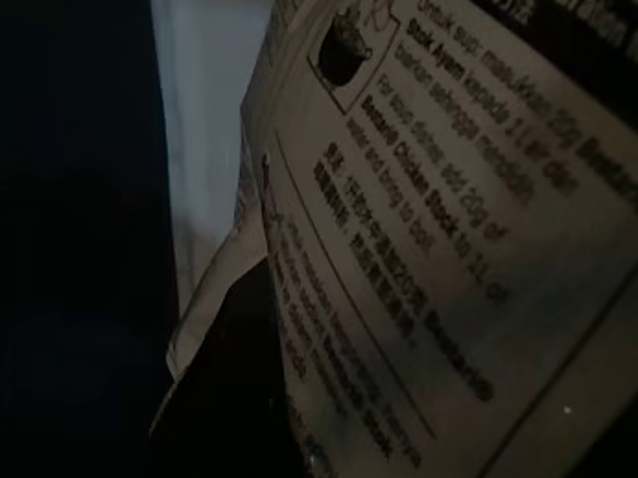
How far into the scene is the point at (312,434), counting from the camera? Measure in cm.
7.0 centimeters
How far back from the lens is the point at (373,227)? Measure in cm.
6.7 centimeters
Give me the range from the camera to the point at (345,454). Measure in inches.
2.6 inches
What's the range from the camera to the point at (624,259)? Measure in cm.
6.9 centimeters
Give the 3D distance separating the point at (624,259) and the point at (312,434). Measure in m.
0.033 meters
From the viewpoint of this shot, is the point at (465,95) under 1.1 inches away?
no
